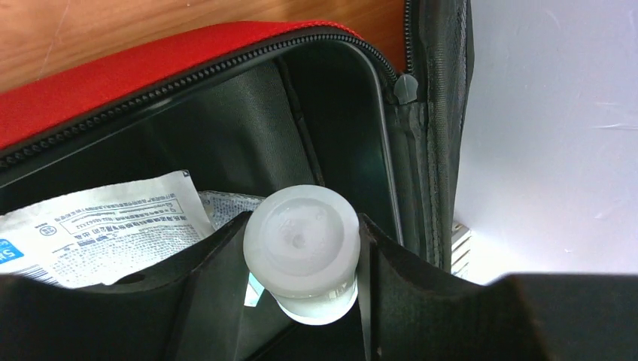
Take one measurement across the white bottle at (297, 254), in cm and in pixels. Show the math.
Real span ≈ 4.3 cm
Edge pixels: (244, 254), (358, 254)
Span in pixels = 358 - 244 = 114 px
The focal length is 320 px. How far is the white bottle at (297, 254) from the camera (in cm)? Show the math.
Distance = focal length × real span / span in pixels = 320 × 4.3 / 114 = 12.1 cm
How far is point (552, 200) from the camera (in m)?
0.331
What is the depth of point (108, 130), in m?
0.085
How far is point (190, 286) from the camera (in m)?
0.080
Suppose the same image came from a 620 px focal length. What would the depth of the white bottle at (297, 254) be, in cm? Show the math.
Distance = focal length × real span / span in pixels = 620 × 4.3 / 114 = 23.4 cm
